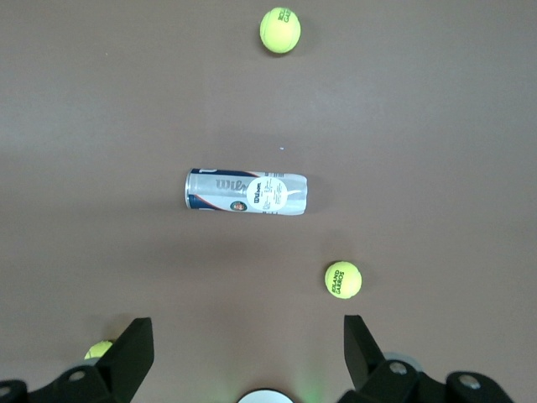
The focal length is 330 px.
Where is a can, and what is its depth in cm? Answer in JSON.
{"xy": [211, 189], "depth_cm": 56.0}
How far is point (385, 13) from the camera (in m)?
0.57
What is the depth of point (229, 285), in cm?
66.8
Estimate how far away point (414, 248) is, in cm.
64.4
